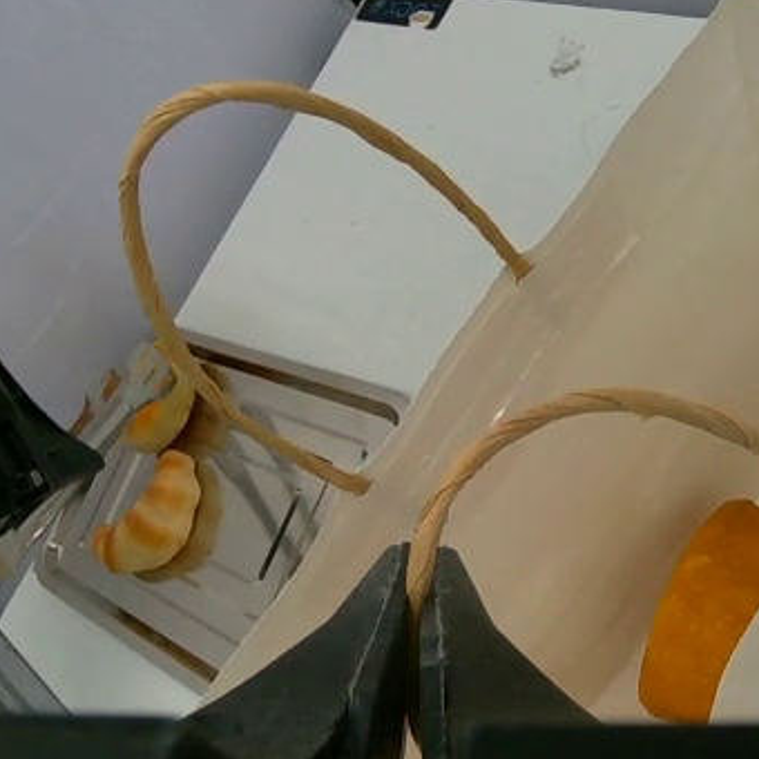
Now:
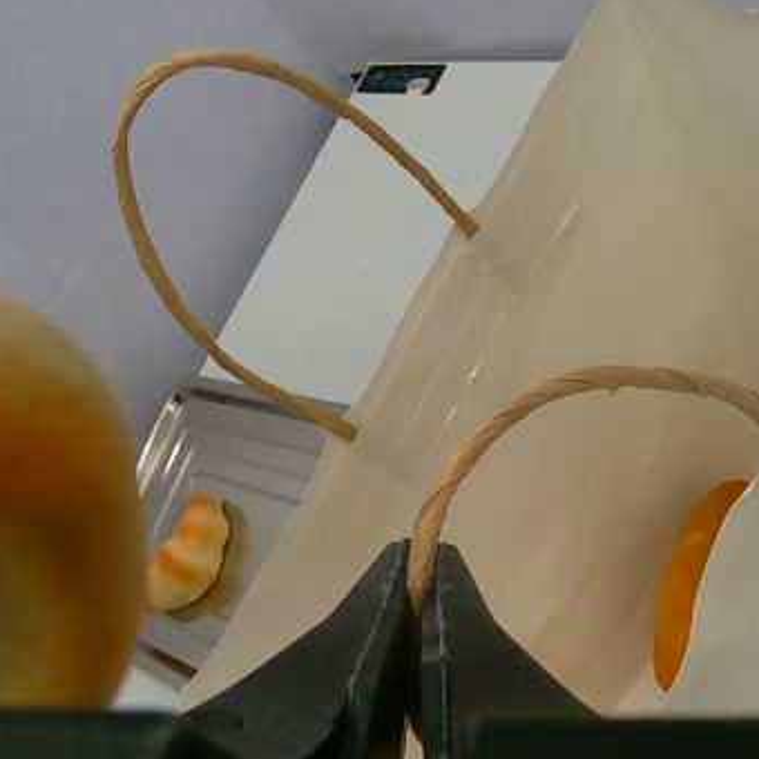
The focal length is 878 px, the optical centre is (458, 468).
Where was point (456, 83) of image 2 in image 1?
[464, 21]
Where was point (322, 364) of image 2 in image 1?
[306, 320]
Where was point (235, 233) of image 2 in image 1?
[219, 167]
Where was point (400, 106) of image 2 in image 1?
[401, 41]
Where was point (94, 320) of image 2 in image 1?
[67, 257]
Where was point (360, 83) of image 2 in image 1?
[360, 9]
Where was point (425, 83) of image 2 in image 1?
[429, 16]
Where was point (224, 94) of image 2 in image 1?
[211, 16]
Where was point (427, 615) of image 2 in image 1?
on the gripper
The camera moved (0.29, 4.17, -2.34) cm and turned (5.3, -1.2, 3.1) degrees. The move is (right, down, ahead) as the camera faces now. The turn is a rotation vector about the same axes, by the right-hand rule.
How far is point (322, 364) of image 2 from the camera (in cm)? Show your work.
In image 1: (306, 320)
Lens distortion: small
Corrected for the turn = (306, 320) rotated by (-5.3, 1.2, -3.1) degrees = (321, 411)
Disparity in y = 411 - 364 = 47 px
Pixels from centre = 411 - 468 = -57 px
Depth = (focal length * move down - pixels from centre * move ahead) / disparity = (878 * 4.17 - (-57) * (-2.34)) / 47 = (3661.26 - 133.38) / 47 = 3527.88 / 47 = 75.1 cm
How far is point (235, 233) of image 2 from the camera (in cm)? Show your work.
In image 1: (219, 167)
Lens distortion: small
Corrected for the turn = (219, 167) rotated by (-5.3, 1.2, -3.1) degrees = (231, 269)
Disparity in y = 269 - 233 = 36 px
Pixels from centre = 269 - 468 = -199 px
Depth = (focal length * move down - pixels from centre * move ahead) / disparity = (878 * 4.17 - (-199) * (-2.34)) / 36 = (3661.26 - 465.66) / 36 = 3195.6 / 36 = 88.8 cm
